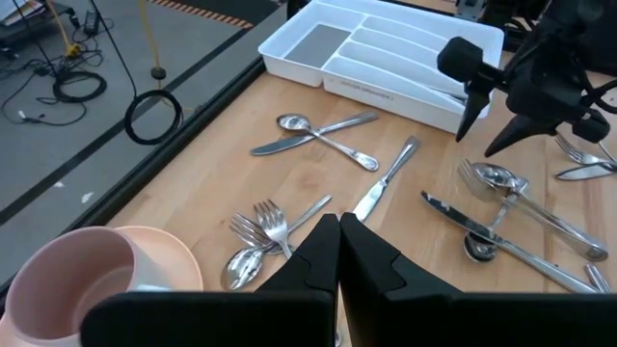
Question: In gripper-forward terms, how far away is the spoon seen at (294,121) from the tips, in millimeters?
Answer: 393 millimeters

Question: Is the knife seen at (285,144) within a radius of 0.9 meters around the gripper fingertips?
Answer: Yes

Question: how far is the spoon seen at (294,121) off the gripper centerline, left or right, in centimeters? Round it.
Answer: Left 4 centimeters

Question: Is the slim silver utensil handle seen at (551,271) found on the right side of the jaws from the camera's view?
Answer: Yes

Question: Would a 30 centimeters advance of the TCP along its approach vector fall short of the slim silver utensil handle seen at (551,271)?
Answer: No

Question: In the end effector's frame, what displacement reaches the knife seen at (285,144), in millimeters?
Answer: Left 49 millimeters; down 57 millimeters; forward 357 millimeters

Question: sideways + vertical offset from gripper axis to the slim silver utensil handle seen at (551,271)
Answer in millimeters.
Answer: Right 260 millimeters; down 163 millimeters

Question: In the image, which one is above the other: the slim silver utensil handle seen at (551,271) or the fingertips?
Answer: The fingertips

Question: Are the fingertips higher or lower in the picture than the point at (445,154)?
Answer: Lower

